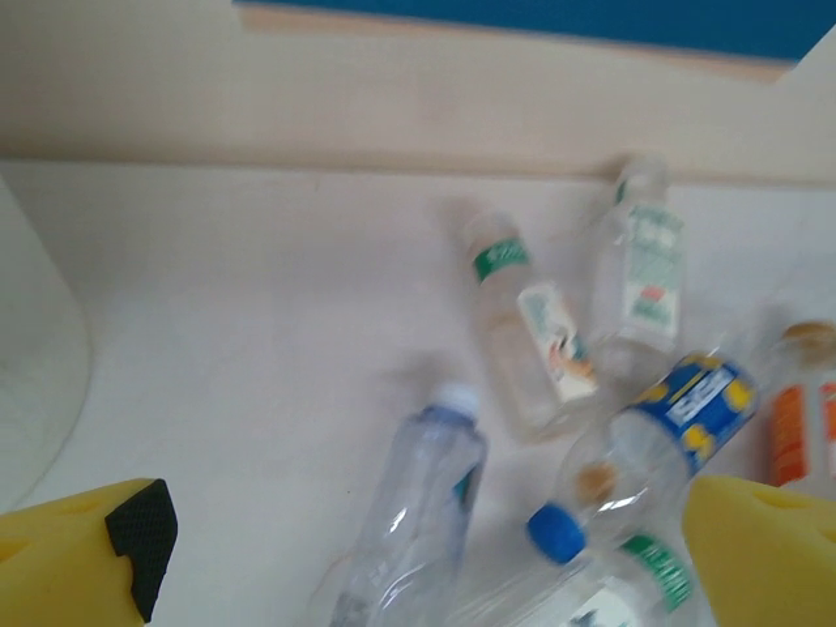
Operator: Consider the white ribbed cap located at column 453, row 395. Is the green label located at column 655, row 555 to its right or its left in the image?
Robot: right
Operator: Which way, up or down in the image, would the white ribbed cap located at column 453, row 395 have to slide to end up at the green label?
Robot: down
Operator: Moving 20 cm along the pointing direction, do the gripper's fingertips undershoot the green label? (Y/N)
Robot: N
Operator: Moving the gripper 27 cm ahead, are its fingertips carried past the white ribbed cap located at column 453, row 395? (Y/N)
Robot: Y
